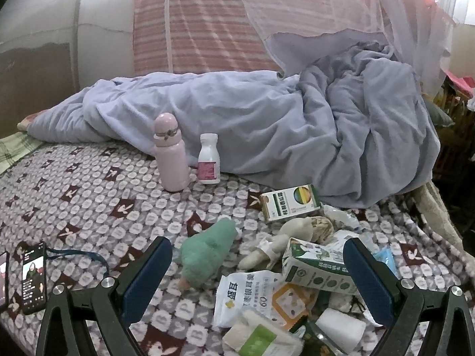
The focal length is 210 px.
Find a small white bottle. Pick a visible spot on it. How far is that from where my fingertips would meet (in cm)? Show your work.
Where the fingertips would meet: at (257, 237), depth ~ 13.1 cm
Small white bottle: at (209, 157), depth ~ 42.4 cm
Ahead = object depth - fingertip depth = 42.4 - 13.1 = 29.3 cm
Right of the fingertips ~ -10.1 cm
Down from the fingertips ~ -9.0 cm
Distance = sqrt(ahead**2 + right**2 + down**2) = sqrt(29.3**2 + (-10.1)**2 + (-9.0)**2) = 32.3 cm
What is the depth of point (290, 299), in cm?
21.4
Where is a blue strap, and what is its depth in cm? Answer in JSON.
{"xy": [90, 254], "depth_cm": 24.6}
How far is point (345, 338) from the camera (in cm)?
15.8
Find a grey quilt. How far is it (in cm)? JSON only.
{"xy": [348, 127], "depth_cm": 36.1}
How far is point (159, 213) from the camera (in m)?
0.36
